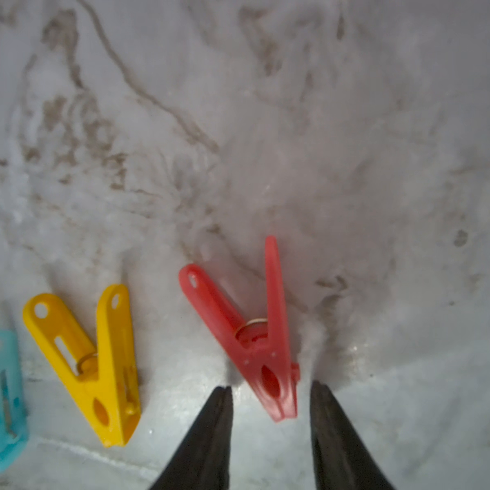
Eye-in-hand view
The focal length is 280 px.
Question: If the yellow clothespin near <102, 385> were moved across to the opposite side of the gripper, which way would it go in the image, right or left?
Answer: Right.

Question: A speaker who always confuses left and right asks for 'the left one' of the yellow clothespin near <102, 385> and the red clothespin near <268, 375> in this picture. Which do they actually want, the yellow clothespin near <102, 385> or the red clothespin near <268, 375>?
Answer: The red clothespin.

